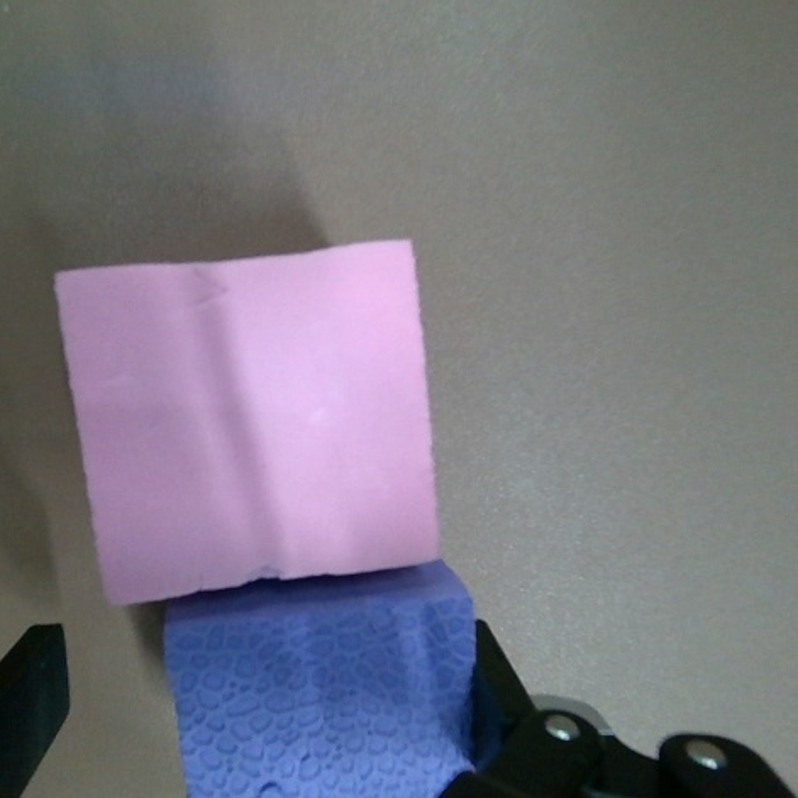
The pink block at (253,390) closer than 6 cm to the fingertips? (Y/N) N
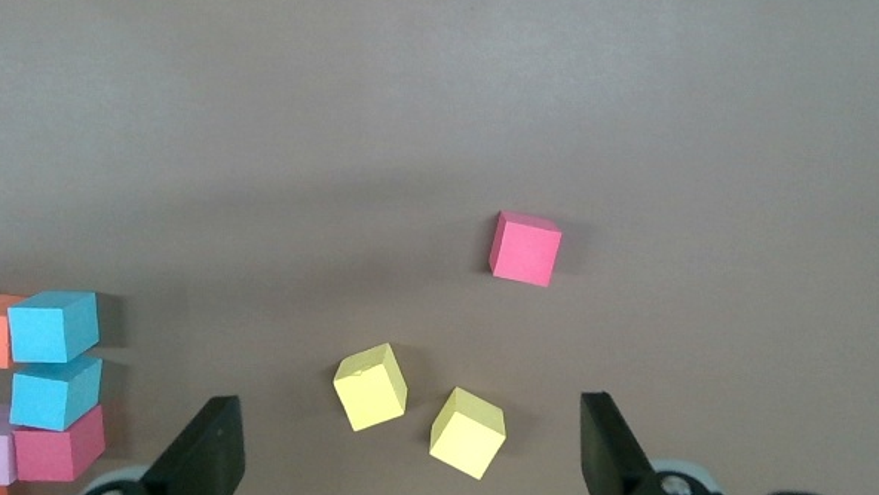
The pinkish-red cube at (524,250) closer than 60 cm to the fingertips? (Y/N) Y
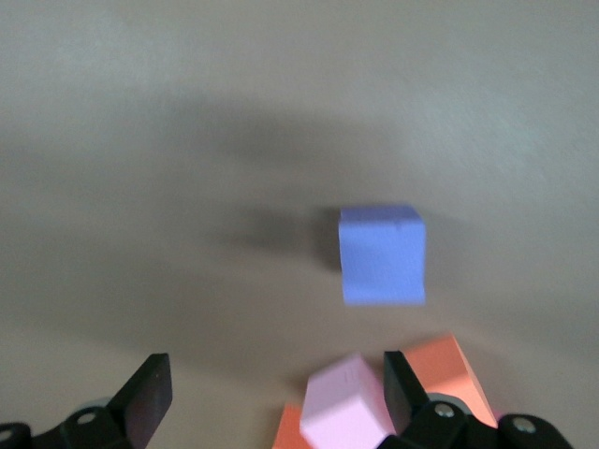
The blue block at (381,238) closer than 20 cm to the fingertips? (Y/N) Y
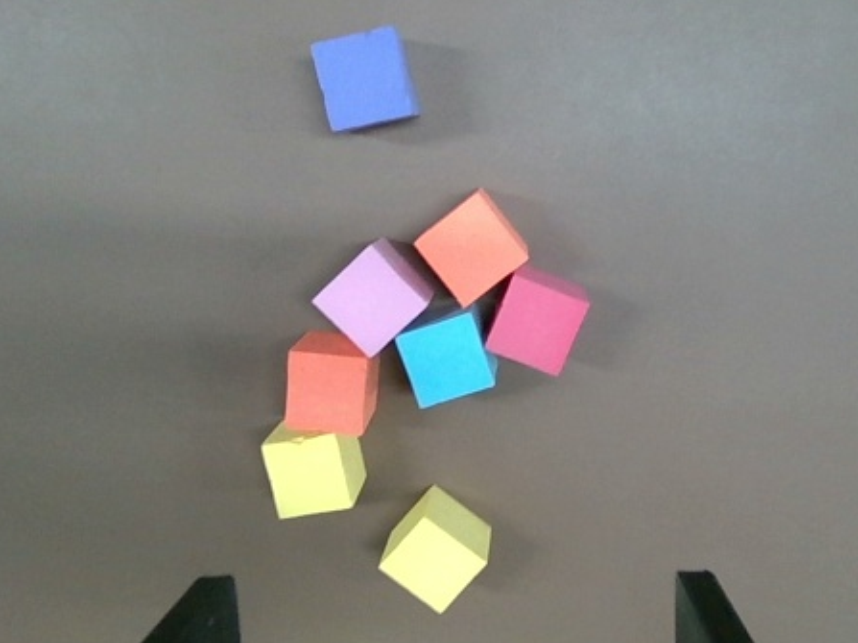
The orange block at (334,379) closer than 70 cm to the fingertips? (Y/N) Y
